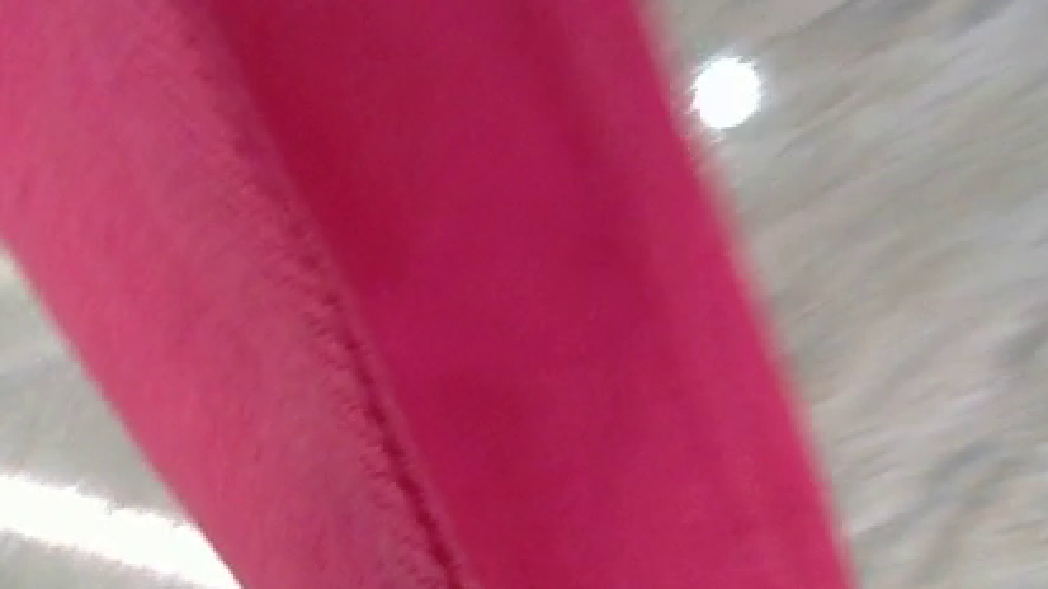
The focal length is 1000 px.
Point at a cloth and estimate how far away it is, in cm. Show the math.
Pixel: (265, 36)
Opposite edges: (111, 401), (663, 88)
Size in the image = √((663 - 111)² + (401 - 88)²) = 635 px
True size ≈ 11.8 cm
Depth = focal length · true size / size in the image = 1000 · 11.8 / 635 = 18.6 cm
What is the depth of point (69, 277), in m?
0.180
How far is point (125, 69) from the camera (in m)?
0.168
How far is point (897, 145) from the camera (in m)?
0.186
